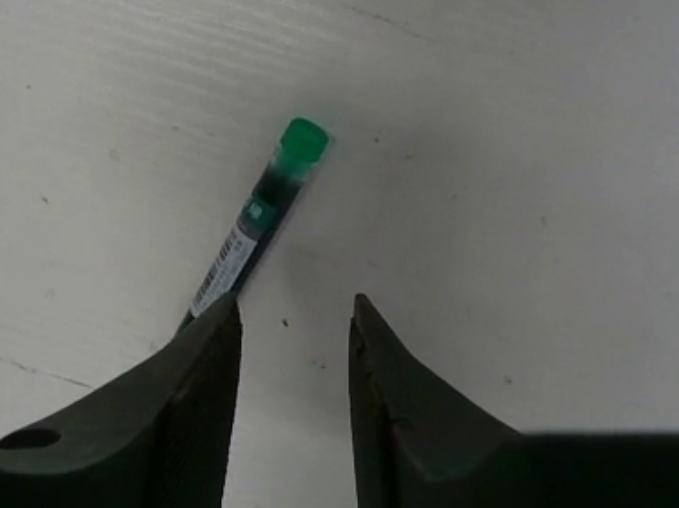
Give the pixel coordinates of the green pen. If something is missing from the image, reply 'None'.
(260, 216)
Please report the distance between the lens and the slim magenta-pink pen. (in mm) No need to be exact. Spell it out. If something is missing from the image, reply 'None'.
None
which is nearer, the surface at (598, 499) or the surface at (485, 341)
The surface at (598, 499).
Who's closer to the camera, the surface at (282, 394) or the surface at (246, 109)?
The surface at (246, 109).
